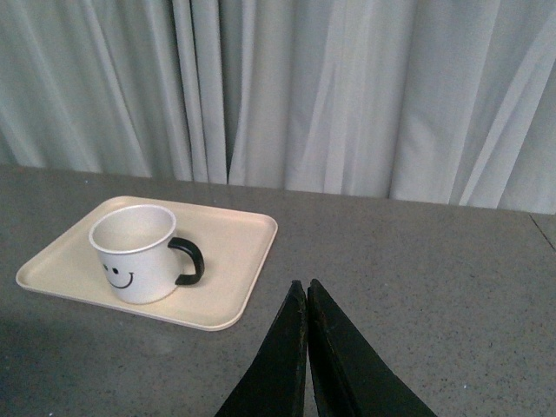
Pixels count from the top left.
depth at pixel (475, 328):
37.7 centimetres.
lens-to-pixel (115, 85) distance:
58.8 centimetres.
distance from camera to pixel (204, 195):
63.1 centimetres.
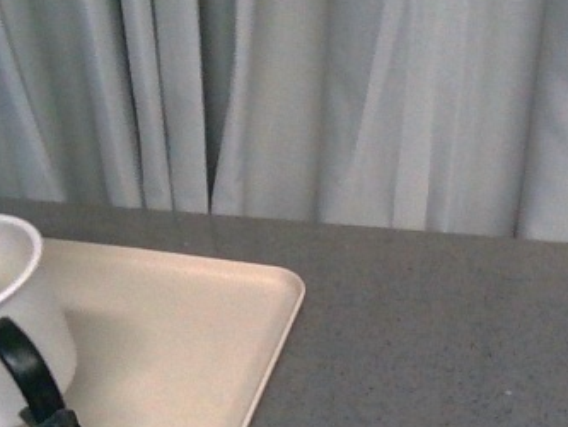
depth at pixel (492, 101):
59.1 centimetres.
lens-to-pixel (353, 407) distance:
43.9 centimetres.
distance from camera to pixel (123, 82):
64.7 centimetres.
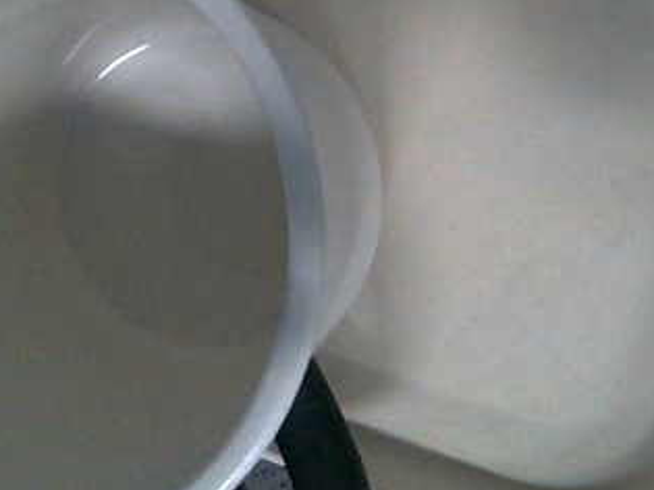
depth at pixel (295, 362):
10.7 centimetres.
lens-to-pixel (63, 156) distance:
19.8 centimetres.
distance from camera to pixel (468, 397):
18.5 centimetres.
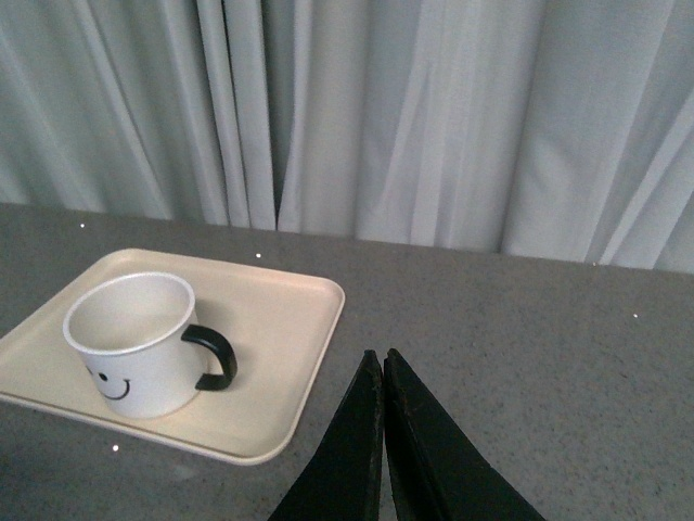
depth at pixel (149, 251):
53.8 centimetres.
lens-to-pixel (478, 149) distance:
48.9 centimetres.
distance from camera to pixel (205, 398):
36.5 centimetres.
